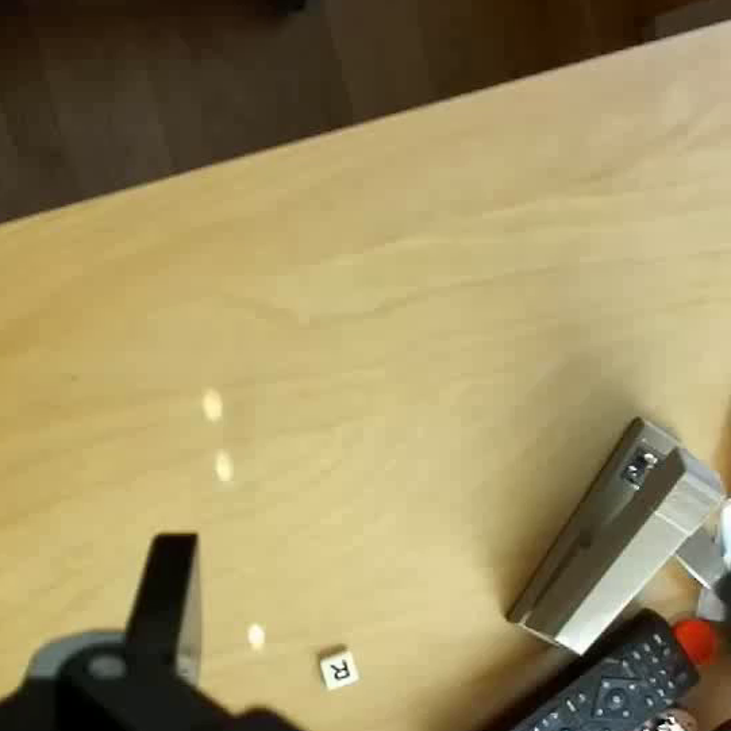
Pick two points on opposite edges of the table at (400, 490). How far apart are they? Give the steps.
Real span ≈ 35.2 cm
Opposite edges: (303, 142), (467, 730)
Span in pixels = √((467 - 303)² + (730 - 142)²) = 610 px
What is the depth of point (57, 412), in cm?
50.7
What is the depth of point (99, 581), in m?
0.532
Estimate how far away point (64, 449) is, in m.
0.512
